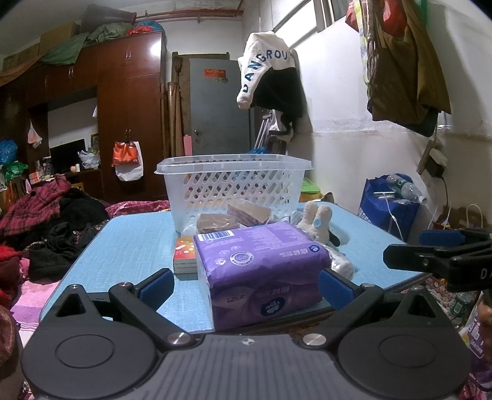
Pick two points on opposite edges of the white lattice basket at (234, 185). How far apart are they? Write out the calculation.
Real size ≈ 24.6 cm
Edges: (168, 197), (300, 188)
Size in the image = √((300 - 168)² + (197 - 188)²) = 132 px
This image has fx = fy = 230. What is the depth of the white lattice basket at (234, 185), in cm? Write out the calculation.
Distance from the camera = focal length · real size / size in the image = 230 · 24.6 / 132 = 42.9 cm
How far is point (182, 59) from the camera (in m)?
2.39
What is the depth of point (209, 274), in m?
0.18
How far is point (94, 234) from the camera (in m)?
1.01
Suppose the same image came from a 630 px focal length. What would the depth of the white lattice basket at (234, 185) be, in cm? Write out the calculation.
Distance from the camera = focal length · real size / size in the image = 630 · 24.6 / 132 = 117.4 cm
